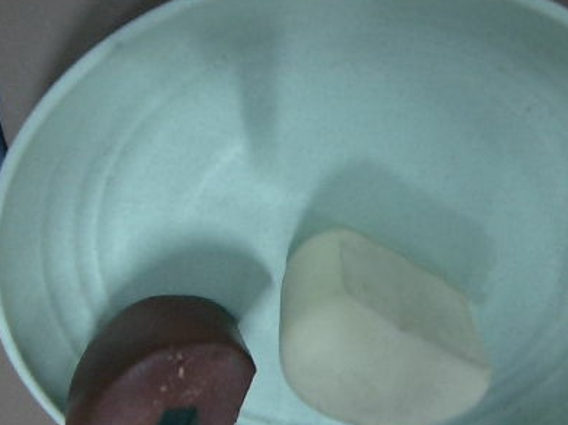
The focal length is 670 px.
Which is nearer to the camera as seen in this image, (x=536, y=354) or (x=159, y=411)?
(x=159, y=411)

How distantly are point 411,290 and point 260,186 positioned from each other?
0.05 meters

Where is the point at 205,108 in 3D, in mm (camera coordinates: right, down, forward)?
(-21, -28, 180)

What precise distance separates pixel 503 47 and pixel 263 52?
0.06 metres

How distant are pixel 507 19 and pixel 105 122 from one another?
10.3cm

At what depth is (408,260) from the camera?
20.3cm

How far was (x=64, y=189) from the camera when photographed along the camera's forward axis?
0.616 ft

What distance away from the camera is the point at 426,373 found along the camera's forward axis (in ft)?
0.59

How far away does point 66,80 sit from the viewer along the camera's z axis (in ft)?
0.50

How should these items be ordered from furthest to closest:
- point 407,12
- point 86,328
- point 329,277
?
point 86,328, point 329,277, point 407,12

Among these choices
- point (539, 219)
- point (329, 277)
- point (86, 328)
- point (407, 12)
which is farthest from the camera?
point (86, 328)

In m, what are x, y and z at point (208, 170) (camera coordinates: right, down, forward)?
(-0.021, -0.012, 0.192)

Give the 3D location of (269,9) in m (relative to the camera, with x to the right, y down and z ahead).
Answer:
(-0.003, -0.047, 0.154)

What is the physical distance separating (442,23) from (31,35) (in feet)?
0.34

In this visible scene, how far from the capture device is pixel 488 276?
21.1 cm

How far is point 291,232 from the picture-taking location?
20.4cm

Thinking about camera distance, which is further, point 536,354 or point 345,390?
point 536,354

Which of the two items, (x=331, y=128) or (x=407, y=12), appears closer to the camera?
(x=407, y=12)

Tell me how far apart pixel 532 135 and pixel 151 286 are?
123 mm

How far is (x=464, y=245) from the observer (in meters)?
0.20

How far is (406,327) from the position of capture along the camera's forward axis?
6.89 inches

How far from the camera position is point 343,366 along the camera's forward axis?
0.18 metres
